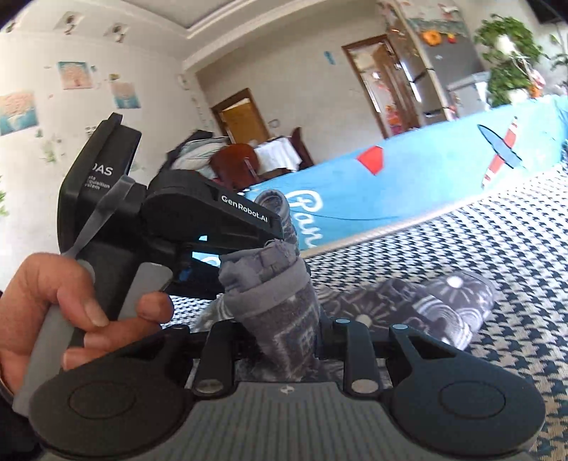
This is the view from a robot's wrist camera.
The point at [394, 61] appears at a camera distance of 331cm.
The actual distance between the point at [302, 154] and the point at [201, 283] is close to 222cm.
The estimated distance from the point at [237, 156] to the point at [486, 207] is 164cm.
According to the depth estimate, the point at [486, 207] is 38cm from the camera.
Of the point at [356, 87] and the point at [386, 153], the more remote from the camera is the point at [356, 87].
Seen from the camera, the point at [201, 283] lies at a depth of 21cm.
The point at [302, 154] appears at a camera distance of 225cm.
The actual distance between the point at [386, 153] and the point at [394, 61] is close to 431cm.
